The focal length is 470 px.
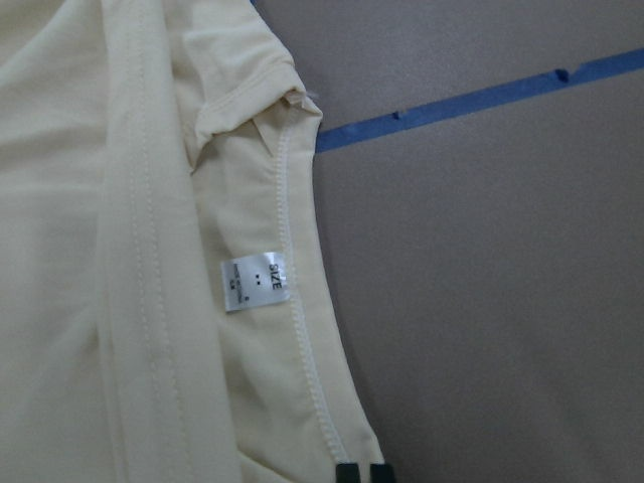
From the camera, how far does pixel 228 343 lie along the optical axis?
17.8 centimetres

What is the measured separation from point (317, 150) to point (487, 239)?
0.081m

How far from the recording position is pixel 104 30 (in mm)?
225

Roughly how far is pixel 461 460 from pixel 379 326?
5.3 cm

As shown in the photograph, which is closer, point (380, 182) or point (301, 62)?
point (380, 182)

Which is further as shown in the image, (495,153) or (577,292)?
(495,153)

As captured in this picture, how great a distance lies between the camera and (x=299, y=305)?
0.180 meters

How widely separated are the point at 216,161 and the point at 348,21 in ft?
0.311

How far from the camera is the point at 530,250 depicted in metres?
0.180

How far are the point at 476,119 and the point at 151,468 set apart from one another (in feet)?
0.605

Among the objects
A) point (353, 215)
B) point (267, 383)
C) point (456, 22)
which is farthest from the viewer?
point (456, 22)

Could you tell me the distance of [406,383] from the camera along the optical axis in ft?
0.552

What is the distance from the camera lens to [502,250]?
7.13 inches

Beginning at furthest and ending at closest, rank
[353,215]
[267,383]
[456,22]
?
[456,22] → [353,215] → [267,383]

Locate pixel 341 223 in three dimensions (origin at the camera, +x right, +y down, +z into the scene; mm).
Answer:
(8, -7, 192)

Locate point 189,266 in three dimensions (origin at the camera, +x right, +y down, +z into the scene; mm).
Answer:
(-51, 10, 179)

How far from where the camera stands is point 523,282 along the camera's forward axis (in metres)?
0.176

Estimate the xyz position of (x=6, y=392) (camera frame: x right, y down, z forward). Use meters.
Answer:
(-0.123, 0.060, 0.180)

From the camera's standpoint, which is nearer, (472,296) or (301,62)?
(472,296)

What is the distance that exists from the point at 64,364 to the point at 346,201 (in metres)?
0.128

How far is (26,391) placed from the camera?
0.179m

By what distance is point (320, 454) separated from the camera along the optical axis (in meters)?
0.160

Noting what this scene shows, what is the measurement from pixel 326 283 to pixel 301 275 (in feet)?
0.035
